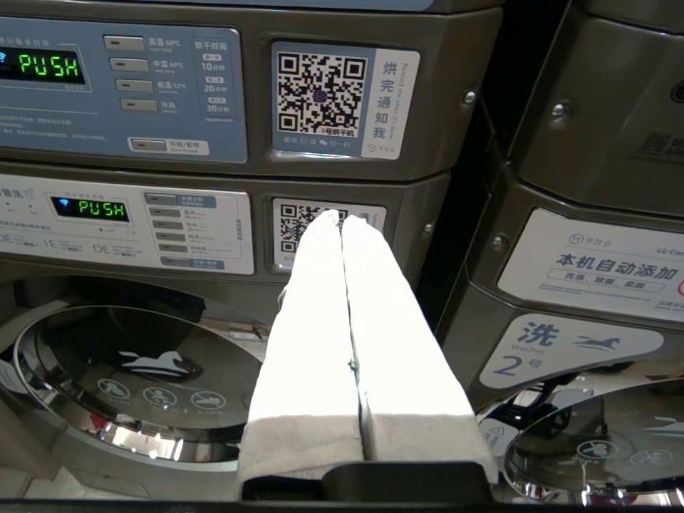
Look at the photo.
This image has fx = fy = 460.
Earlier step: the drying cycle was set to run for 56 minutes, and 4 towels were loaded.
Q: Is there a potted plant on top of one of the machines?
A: No, no potted plant can be seen.
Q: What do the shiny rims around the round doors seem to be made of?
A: They seem to be made of chrome-coloured metal or plastic.
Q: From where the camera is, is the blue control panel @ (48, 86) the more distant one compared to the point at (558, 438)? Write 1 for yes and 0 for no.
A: 0
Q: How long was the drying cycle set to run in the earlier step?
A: The drying cycle was set to run for 56 minutes.
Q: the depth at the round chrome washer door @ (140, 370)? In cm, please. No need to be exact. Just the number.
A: 67
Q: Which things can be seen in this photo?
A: There are stacked laundry machines with control panels, QR codes, round washer doors and a pale two-fingered gripper.
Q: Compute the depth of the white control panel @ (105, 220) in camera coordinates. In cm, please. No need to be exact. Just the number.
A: 43
